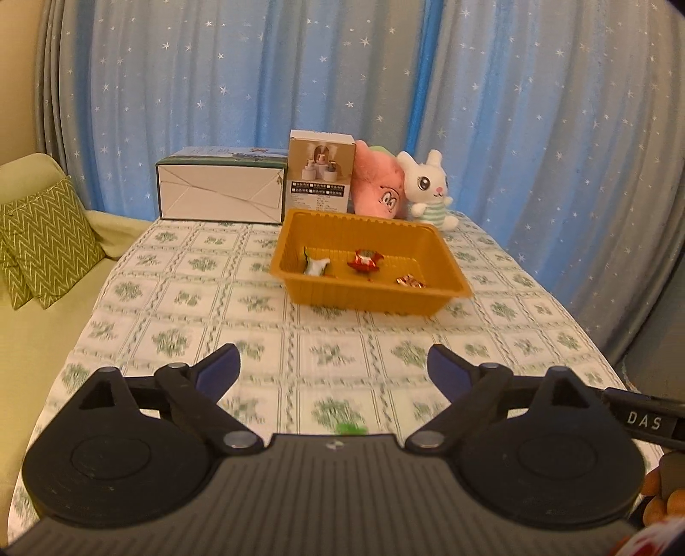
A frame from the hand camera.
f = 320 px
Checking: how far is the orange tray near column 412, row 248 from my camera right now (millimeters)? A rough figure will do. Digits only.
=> 587
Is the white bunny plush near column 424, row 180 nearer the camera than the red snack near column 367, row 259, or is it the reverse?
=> red snack
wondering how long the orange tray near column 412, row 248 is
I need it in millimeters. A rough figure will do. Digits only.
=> 276
